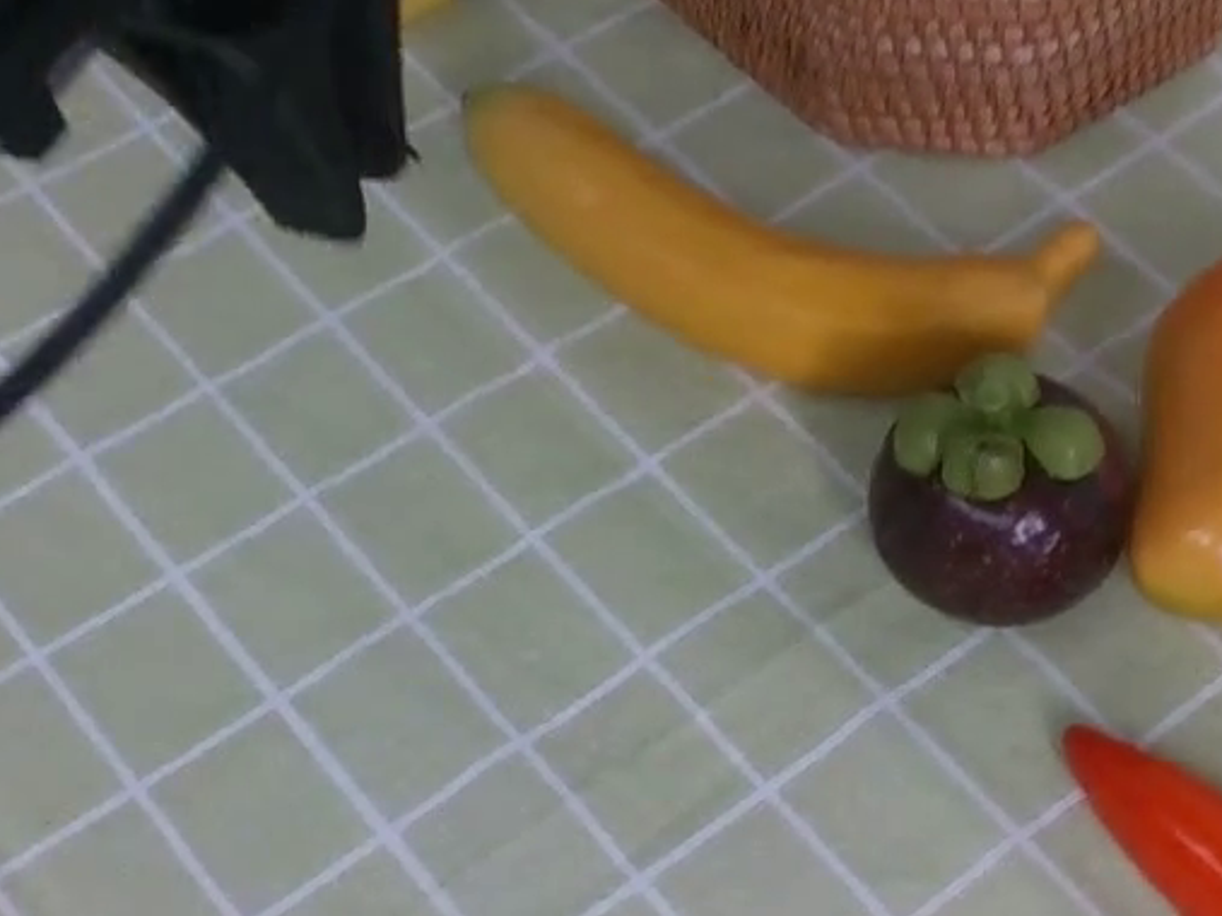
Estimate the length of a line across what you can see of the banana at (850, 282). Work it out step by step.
Real size ≈ 15.8 cm
Endpoints: (500, 197), (1042, 329)
Size in pixels = sqrt((1042 - 500)^2 + (329 - 197)^2) = 558 px
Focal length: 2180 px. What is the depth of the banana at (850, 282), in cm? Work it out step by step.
Depth = focal length * real size / size in pixels = 2180 * 15.8 / 558 = 61.7 cm
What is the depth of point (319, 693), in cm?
54.6
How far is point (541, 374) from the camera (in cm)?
60.8
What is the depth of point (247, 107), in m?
0.398
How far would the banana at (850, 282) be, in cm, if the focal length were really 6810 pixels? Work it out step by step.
Depth = focal length * real size / size in pixels = 6810 * 15.8 / 558 = 192.8 cm
